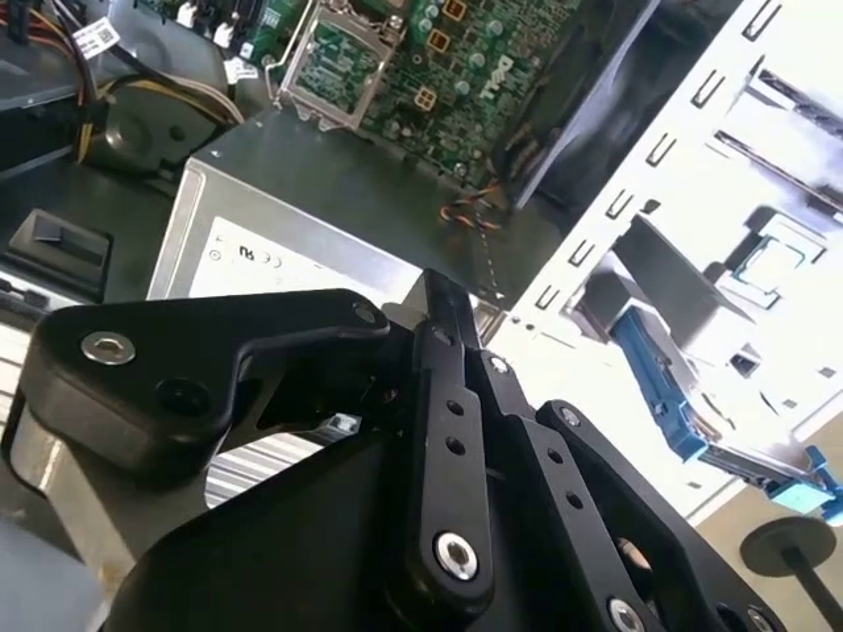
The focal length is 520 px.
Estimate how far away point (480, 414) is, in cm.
9.4
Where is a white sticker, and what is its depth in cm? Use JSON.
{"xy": [95, 38], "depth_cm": 27.9}
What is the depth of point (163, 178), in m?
0.354
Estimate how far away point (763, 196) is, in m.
0.352
